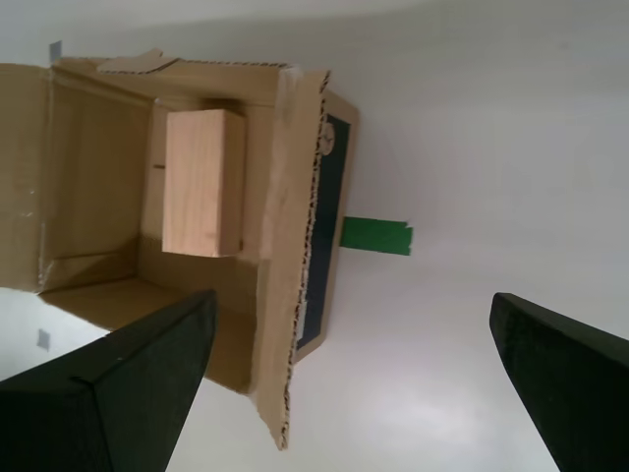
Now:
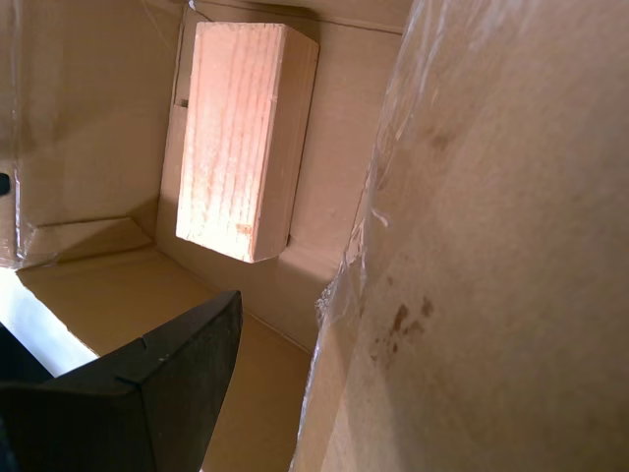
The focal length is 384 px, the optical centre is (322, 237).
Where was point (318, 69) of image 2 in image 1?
[248, 134]
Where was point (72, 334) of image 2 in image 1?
[93, 324]
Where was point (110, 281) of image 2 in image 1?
[109, 297]
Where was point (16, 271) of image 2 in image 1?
[38, 295]
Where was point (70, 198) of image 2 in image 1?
[77, 237]
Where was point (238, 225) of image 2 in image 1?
[206, 234]
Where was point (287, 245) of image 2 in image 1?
[241, 248]
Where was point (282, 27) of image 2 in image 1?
[223, 110]
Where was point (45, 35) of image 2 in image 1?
[66, 128]
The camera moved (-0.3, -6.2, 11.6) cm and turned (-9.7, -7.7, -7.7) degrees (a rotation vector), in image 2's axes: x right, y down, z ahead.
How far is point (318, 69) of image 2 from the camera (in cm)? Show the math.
Same point in image 1: (248, 134)
Lens distortion: small
Without the rotation = (248, 134) rotated by (9.7, 7.7, 7.7) degrees = (317, 56)
Shift in y = 56 - 69 = -13 px
Pixels from centre = 56 - 237 = -181 px
Depth = (focal length * move down - pixels from centre * move ahead) / shift = (384 * (-6.2) - (-181) * 11.6) / (-13) = (-2380.8 - (-2099.6)) / (-13) = -281.2 / (-13) = 21.6 cm
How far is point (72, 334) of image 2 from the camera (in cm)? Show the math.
Same point in image 1: (93, 324)
Lens distortion: small
Without the rotation = (93, 324) rotated by (9.7, 7.7, 7.7) degrees = (157, 229)
Shift in y = 229 - 334 = -105 px
Pixels from centre = 229 - 237 = -8 px
Depth = (focal length * move down - pixels from centre * move ahead) / shift = (384 * (-6.2) - (-8) * 11.6) / (-105) = (-2380.8 - (-92.8)) / (-105) = -2288 / (-105) = 21.8 cm
